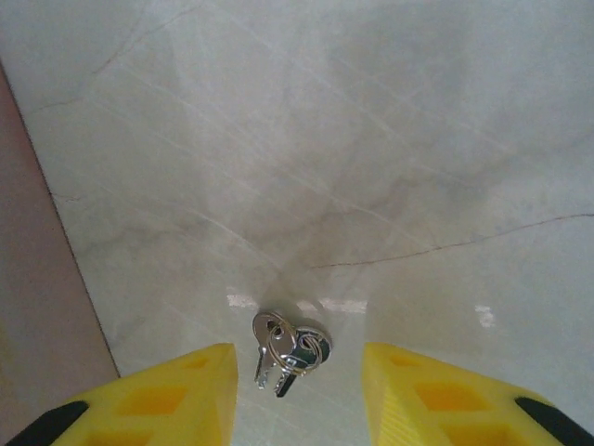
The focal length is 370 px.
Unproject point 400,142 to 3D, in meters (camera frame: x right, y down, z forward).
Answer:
(0.023, -0.018, 0.078)

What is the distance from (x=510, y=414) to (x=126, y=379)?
70mm

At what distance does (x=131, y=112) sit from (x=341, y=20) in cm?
5.4

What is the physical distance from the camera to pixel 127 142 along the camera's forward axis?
0.093m

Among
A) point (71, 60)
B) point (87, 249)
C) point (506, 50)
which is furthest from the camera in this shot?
point (87, 249)

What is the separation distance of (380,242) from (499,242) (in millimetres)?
26

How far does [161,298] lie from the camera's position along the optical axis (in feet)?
0.363

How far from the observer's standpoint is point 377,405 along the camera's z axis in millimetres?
79

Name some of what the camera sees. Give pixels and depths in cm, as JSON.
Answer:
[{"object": "keys", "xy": [286, 353], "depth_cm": 10.2}]

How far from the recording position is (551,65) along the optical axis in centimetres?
6.7

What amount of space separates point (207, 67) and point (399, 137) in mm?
45

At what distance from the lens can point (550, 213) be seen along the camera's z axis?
77 mm

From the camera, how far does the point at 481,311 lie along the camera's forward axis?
0.292ft

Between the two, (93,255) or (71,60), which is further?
(93,255)

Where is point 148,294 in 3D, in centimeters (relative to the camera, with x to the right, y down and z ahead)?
(-4.4, 2.1, 11.1)

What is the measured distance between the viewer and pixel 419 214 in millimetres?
83

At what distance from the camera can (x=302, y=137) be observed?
0.082 metres
